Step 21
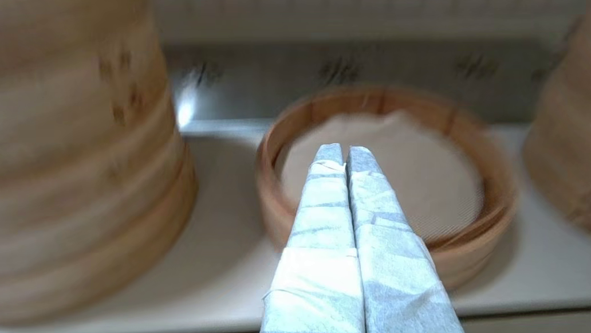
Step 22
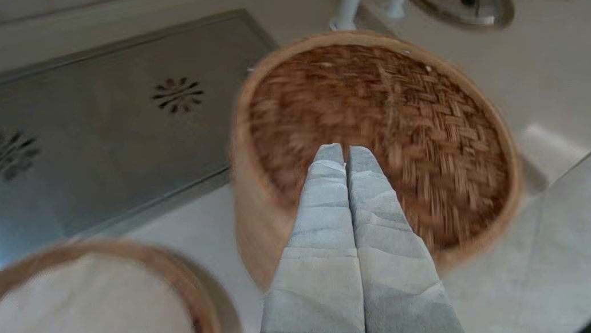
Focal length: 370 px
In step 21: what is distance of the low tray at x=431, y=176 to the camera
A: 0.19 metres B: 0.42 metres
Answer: B
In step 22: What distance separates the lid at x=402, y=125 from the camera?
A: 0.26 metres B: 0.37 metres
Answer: B
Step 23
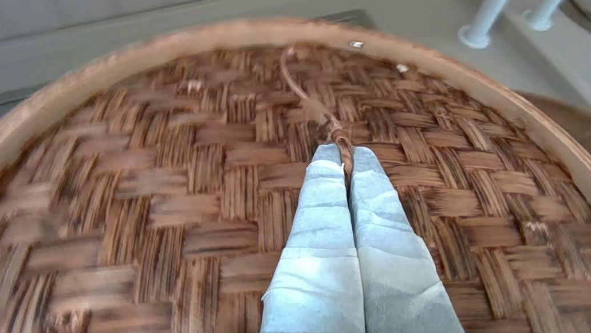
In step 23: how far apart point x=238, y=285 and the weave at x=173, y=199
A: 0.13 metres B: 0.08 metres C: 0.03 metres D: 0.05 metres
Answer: D
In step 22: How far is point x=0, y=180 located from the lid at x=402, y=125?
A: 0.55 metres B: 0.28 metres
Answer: A
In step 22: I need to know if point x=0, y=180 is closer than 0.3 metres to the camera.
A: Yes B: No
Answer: B
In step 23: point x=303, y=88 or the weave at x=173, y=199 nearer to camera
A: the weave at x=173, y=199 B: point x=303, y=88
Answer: A
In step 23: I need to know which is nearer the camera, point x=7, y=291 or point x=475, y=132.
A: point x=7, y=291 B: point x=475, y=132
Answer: A
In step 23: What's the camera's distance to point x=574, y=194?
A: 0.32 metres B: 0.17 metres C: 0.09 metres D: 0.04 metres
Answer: B
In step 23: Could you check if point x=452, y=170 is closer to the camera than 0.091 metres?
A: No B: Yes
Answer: A
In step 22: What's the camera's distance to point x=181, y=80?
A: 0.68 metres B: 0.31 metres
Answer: A
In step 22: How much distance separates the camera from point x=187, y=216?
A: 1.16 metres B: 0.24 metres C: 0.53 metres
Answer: C
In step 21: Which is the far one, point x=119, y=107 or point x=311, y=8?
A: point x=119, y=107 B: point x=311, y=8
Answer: B
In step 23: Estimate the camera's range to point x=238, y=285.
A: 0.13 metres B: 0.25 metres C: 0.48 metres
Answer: A
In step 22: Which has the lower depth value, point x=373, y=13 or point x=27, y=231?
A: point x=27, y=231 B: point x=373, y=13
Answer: A
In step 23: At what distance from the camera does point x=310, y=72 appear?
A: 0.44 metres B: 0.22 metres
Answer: B
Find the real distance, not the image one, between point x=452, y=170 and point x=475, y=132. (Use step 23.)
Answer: 0.03 metres
